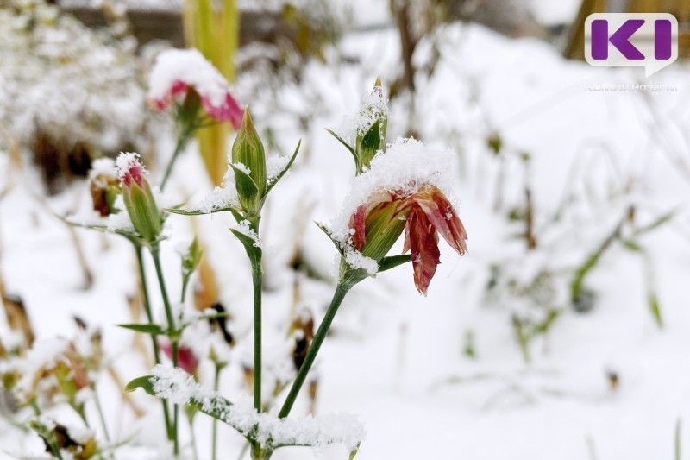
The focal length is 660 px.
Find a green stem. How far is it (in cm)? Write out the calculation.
Location: (170, 331)
Endpoints: (156, 243), (177, 454)
Size in pixels = √((177 - 156)² + (454 - 243)²) = 212 px
Physical size ≈ 7.6 cm
Depth = focal length × physical size / size in pixels = 660 × 7.6 / 212 = 23.7 cm
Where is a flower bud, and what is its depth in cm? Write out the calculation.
Location: (249, 166)
Endpoints: (246, 109), (253, 216)
Size in pixels = √((253 - 246)² + (216 - 109)²) = 107 px
Physical size ≈ 3.2 cm
Depth = focal length × physical size / size in pixels = 660 × 3.2 / 107 = 19.7 cm
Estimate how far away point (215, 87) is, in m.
0.29
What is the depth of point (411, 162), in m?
0.20
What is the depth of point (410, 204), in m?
0.19
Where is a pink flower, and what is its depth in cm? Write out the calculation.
Location: (417, 229)
Endpoints: (350, 219), (467, 237)
Size in pixels = √((467 - 350)² + (237 - 219)²) = 118 px
Physical size ≈ 3.4 cm
Depth = focal length × physical size / size in pixels = 660 × 3.4 / 118 = 19.0 cm
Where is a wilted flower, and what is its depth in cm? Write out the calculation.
Location: (401, 210)
Endpoints: (370, 274), (429, 151)
Size in pixels = √((429 - 370)² + (274 - 151)²) = 136 px
Physical size ≈ 4.0 cm
Depth = focal length × physical size / size in pixels = 660 × 4.0 / 136 = 19.4 cm
